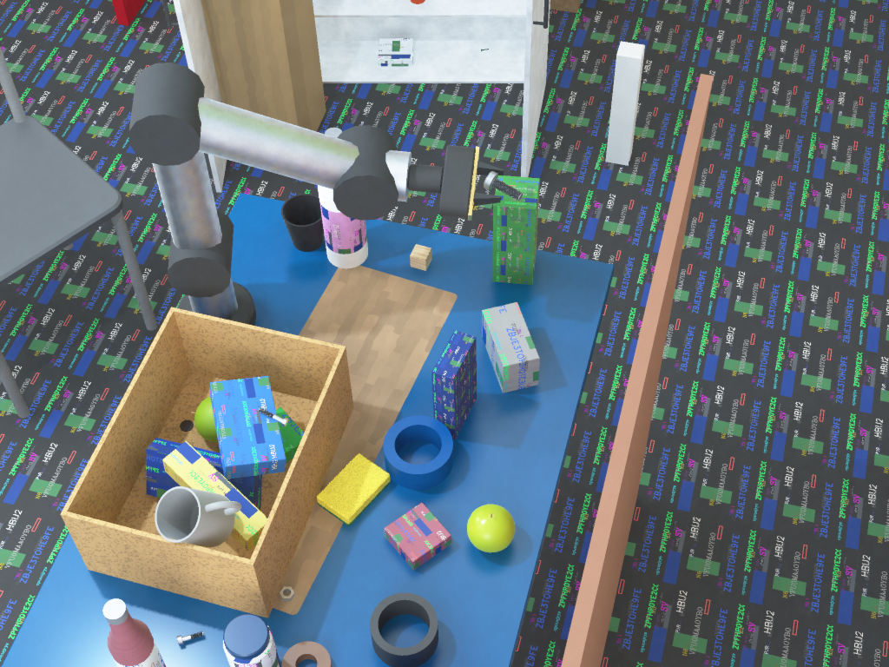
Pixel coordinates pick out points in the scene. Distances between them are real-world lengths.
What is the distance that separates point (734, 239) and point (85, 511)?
6.781ft

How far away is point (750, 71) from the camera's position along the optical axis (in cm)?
391.1

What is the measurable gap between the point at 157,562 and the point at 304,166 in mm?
636

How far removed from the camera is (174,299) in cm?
342.8

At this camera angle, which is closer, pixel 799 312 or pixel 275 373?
pixel 275 373

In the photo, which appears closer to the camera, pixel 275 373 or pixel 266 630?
pixel 266 630

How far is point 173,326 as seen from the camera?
2.17 m

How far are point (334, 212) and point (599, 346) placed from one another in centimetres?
117.6

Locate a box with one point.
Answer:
(455, 381)

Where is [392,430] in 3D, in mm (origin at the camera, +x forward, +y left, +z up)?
(2153, 84, -157)

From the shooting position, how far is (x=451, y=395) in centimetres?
209.8

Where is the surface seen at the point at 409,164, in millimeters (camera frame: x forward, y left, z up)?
(2123, 56, 269)

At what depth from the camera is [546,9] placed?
3159 mm

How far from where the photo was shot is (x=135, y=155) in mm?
3750

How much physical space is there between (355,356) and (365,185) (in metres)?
0.35

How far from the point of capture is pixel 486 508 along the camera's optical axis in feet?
6.70

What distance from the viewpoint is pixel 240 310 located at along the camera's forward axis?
232.9cm

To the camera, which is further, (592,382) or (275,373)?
(592,382)
